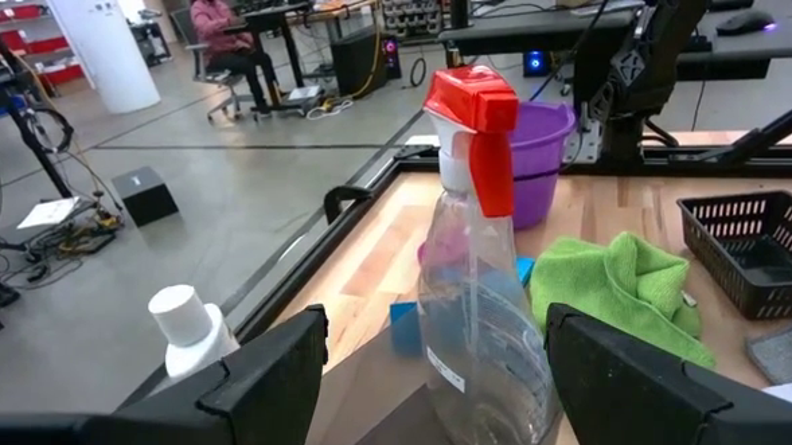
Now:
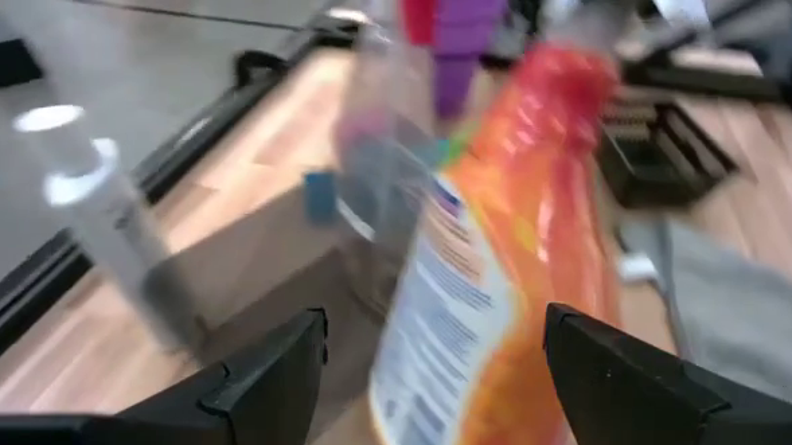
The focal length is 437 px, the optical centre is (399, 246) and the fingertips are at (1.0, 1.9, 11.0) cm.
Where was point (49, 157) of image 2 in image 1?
[169, 333]
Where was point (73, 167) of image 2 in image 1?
[187, 340]
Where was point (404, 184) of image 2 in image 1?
[491, 322]
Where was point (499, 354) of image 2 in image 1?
out of view
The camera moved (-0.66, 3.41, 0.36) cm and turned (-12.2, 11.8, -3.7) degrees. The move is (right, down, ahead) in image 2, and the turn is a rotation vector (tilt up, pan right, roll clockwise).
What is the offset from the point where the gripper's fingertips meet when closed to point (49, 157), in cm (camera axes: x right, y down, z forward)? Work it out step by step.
Same point in image 1: (169, 333)
Lens distortion: small
Without the rotation = (169, 333) rotated by (12.2, -11.8, 3.7) degrees = (41, 224)
Parallax in y = 224 - 157 = 67 px
Pixels from centre = 224 - 246 = -22 px
Depth = (focal length * move down - pixels from centre * move ahead) / parallax = (437 * 3.41 - (-22) * 0.36) / 67 = (1490.17 - (-7.92)) / 67 = 1498.09 / 67 = 22.4 cm
Right of the camera ~ -18.2 cm
Down from the camera ~ -4.6 cm
From the fingertips = (right, down, depth) - fingertips = (-18.2, -4.6, 22.4) - (1.0, 1.9, 11.0) = (-19.2, -6.5, 11.4) cm
Between the fingers? no
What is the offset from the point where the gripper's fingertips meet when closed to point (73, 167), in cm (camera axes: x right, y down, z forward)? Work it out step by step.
Same point in image 1: (187, 340)
Lens distortion: small
Without the rotation = (187, 340) rotated by (12.2, -11.8, 3.7) degrees = (64, 233)
Parallax in y = 233 - 167 = 66 px
Pixels from centre = 233 - 246 = -13 px
Depth = (focal length * move down - pixels from centre * move ahead) / parallax = (437 * 3.41 - (-13) * 0.36) / 66 = (1490.17 - (-4.68)) / 66 = 1494.85 / 66 = 22.6 cm
Right of the camera ~ -17.1 cm
Down from the camera ~ -4.1 cm
From the fingertips = (right, down, depth) - fingertips = (-17.1, -4.1, 22.6) - (1.0, 1.9, 11.0) = (-18.1, -6.0, 11.6) cm
Between the fingers? no
